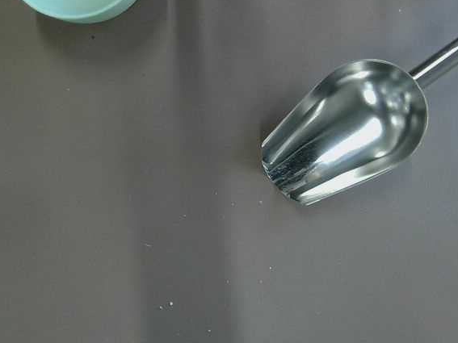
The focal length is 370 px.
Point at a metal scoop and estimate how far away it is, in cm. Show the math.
Position in the image: (357, 125)
Opposite edges: (362, 61), (405, 158)
Span in the image = √((405 − 362)² + (158 − 61)²) = 106 px
Real span ≈ 8.9 cm
Distance from the camera = focal length × real span / span in the image = 370 × 8.9 / 106 = 31.1 cm
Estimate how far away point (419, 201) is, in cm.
34.8
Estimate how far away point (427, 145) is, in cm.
34.9
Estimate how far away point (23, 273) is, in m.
0.37
